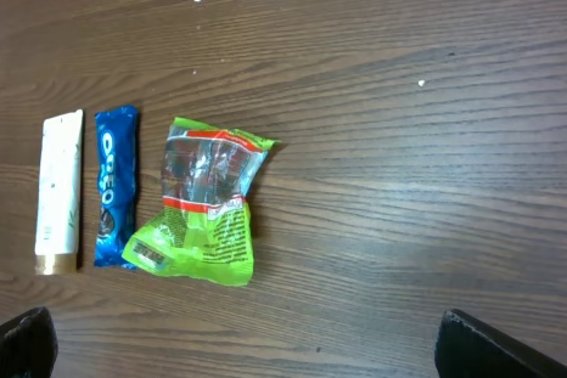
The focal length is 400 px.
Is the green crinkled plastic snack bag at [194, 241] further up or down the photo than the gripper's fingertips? up
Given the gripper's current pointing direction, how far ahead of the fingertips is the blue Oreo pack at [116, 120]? 38.7 cm
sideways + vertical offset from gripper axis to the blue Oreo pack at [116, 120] left: 15.4 cm; down: 5.4 cm
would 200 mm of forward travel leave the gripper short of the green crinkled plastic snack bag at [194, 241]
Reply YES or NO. YES
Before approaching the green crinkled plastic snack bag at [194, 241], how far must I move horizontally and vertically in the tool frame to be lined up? left: 5.0 cm; down: 14.1 cm
